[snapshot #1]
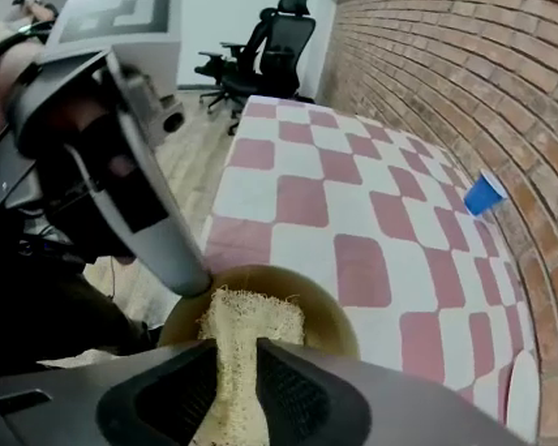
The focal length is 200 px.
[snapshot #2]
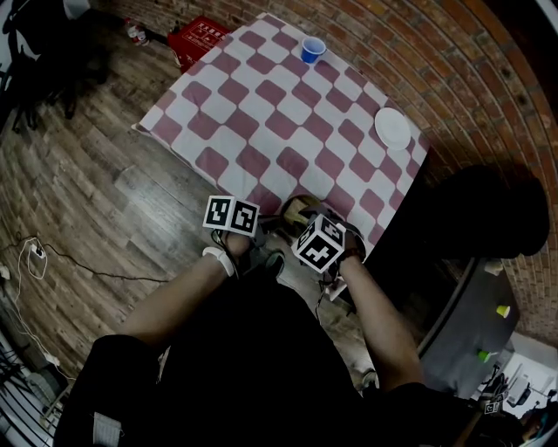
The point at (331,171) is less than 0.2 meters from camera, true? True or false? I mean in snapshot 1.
false
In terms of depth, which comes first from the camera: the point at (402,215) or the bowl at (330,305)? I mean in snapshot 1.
bowl at (330,305)
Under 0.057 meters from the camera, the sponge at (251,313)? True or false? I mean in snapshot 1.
false
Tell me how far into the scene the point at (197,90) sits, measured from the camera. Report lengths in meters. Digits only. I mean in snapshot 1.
2.46
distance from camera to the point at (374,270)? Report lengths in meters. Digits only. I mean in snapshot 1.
0.22
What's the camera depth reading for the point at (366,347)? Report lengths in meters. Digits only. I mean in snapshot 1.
0.16
